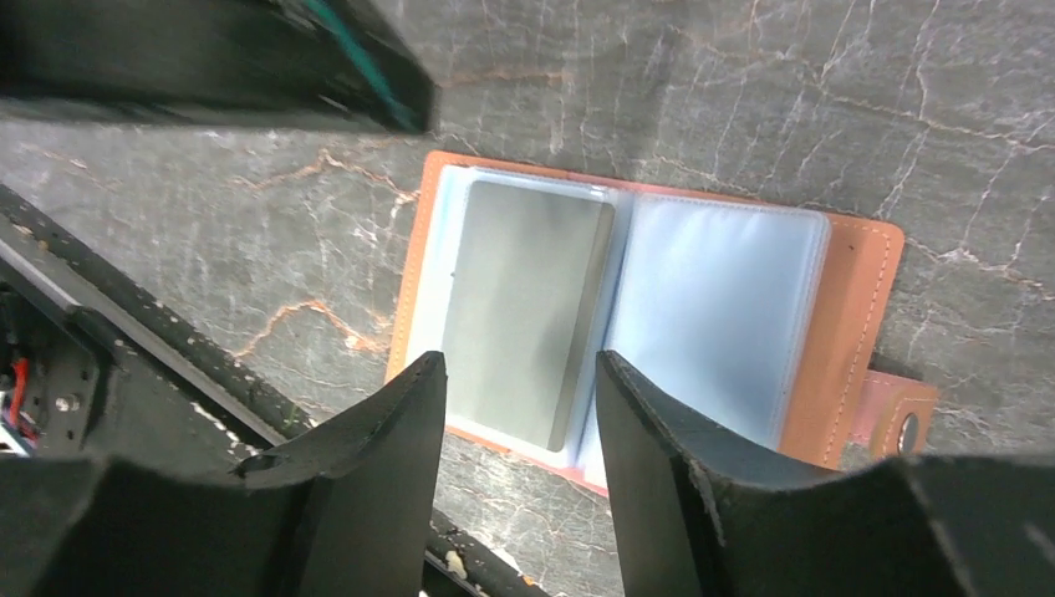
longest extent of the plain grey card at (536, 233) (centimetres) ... 9
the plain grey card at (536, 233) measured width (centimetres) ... 5
